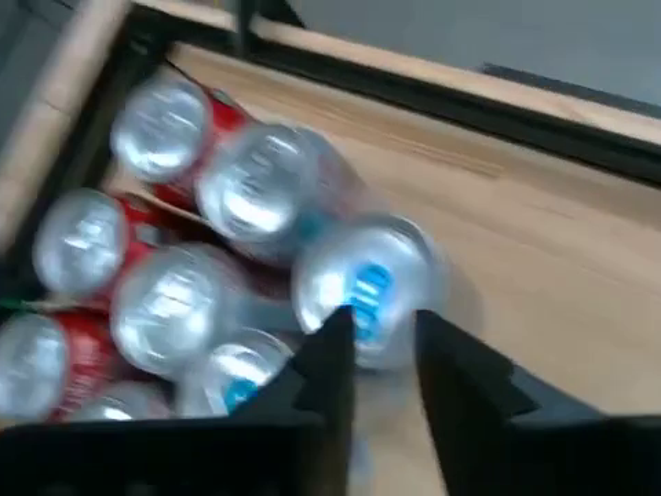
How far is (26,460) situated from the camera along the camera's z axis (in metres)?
0.036

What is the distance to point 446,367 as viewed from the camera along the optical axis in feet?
0.261

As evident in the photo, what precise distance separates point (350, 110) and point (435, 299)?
253 millimetres

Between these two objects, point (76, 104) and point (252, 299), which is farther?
point (76, 104)

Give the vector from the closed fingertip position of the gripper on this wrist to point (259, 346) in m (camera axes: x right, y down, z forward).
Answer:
(-0.042, 0.017, 0.055)

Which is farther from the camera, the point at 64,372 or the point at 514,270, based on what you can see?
the point at 514,270

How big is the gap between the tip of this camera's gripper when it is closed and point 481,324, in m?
0.204

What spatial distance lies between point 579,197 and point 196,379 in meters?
0.258

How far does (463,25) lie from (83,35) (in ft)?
3.535

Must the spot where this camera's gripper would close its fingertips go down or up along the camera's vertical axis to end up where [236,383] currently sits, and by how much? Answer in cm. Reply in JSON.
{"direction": "down", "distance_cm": 3.1}

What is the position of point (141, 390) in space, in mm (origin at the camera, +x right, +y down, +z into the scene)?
(-85, 64, 205)

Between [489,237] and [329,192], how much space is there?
15.9 cm

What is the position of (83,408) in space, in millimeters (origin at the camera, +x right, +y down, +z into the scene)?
(-110, 72, 204)

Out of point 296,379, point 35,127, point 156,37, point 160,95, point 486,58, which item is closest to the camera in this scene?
point 296,379

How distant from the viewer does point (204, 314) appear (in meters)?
0.190

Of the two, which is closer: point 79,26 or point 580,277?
point 580,277

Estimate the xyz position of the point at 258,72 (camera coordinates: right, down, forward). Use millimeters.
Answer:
(-68, -167, 427)

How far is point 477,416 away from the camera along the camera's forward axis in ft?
0.220

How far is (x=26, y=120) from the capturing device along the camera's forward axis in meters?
0.560

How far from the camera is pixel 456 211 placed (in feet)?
1.046

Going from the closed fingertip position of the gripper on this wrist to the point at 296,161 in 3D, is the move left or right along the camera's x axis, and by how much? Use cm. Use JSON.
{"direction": "left", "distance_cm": 3.0}

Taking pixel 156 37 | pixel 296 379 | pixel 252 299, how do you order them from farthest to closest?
pixel 156 37, pixel 252 299, pixel 296 379

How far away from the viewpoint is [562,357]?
0.265 meters

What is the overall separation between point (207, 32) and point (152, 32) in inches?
2.58

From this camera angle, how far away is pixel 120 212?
0.224 metres

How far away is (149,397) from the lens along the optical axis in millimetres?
203

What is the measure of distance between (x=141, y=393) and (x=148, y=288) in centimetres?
4.7
